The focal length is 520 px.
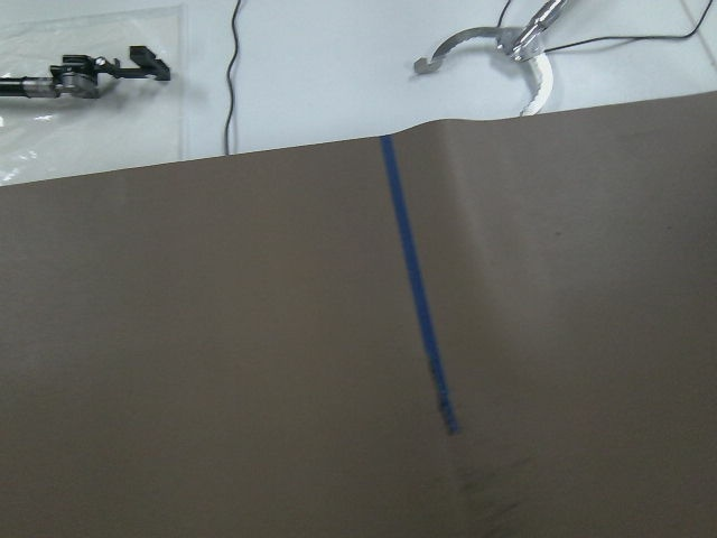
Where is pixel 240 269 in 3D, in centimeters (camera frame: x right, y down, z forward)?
(-9.5, -0.2, 41.9)

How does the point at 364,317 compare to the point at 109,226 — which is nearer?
the point at 364,317

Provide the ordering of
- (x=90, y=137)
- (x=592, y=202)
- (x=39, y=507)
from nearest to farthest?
(x=39, y=507)
(x=592, y=202)
(x=90, y=137)

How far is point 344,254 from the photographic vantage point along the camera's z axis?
1.378 ft

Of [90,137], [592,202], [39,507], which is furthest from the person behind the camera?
[90,137]

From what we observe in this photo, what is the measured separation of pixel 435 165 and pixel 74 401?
0.339 meters

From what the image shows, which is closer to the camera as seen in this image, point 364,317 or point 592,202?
point 364,317

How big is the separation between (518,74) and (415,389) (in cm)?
40.8

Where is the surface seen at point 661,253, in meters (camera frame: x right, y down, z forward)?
(0.238, -0.014, 0.410)

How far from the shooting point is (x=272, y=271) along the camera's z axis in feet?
1.370

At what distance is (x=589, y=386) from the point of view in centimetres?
37.6

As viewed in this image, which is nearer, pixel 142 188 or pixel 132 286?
pixel 132 286

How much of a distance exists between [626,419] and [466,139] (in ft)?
0.834

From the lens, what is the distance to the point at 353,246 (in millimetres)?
423

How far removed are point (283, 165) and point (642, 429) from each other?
13.54 inches

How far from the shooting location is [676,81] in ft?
1.957

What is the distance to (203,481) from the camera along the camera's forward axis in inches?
14.34

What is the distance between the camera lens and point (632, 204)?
1.398ft

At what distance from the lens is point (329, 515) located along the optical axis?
13.92 inches

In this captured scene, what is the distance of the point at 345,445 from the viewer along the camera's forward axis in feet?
1.210

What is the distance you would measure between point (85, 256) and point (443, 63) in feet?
1.429

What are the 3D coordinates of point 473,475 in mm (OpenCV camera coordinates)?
(79, 140, 358)

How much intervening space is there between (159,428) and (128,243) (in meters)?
0.154
